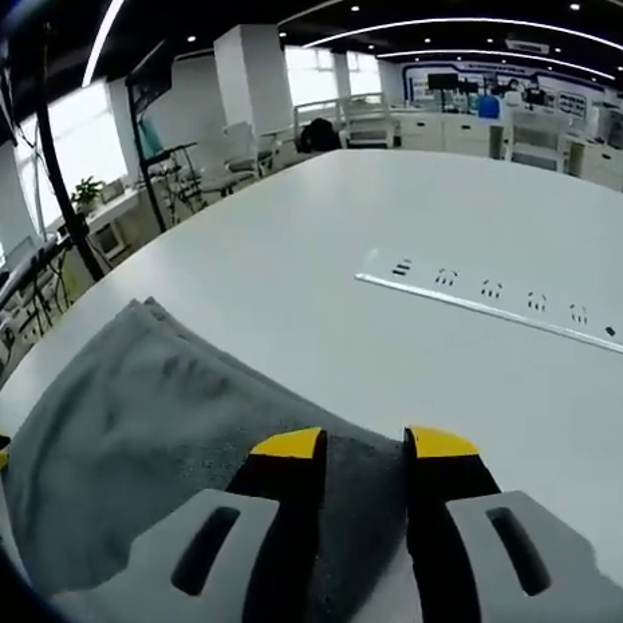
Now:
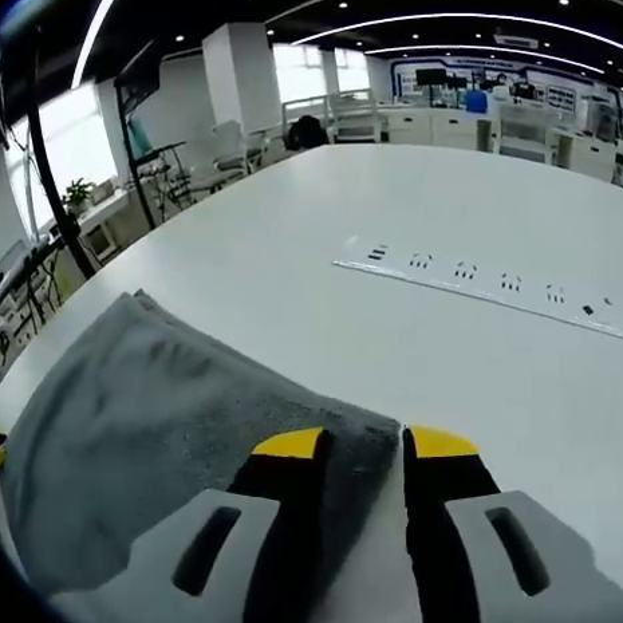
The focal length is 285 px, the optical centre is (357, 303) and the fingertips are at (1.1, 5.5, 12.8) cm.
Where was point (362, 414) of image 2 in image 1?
[375, 438]
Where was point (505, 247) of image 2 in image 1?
[520, 259]
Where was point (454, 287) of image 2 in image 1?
[472, 304]
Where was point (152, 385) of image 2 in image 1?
[165, 403]
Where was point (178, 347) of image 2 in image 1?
[194, 364]
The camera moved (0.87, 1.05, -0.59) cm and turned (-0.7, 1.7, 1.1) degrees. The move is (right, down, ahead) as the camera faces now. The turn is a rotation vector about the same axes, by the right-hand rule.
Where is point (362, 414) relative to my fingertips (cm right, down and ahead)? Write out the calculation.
In image 1: (375, 438)
Lens distortion: too large to triangulate
Estimated depth ≈ 13.7 cm
Right of the camera ≈ 0.3 cm
Down from the camera ≈ 5.6 cm
From the fingertips = (right, down, depth) - fingertips = (0.3, 5.6, 13.7) - (1.1, 5.5, 12.8) = (-0.8, 0.1, 0.9) cm
Would the fingertips close on that exact spot? maybe
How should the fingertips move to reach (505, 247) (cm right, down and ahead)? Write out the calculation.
In image 1: (520, 259)
Lens distortion: too large to triangulate
Estimated depth ≈ 26.3 cm
Right of the camera ≈ 15.4 cm
Down from the camera ≈ -5.9 cm
From the fingertips = (right, down, depth) - fingertips = (15.4, -5.9, 26.3) - (1.1, 5.5, 12.8) = (14.3, -11.4, 13.5) cm
Would the fingertips close on that exact spot? no
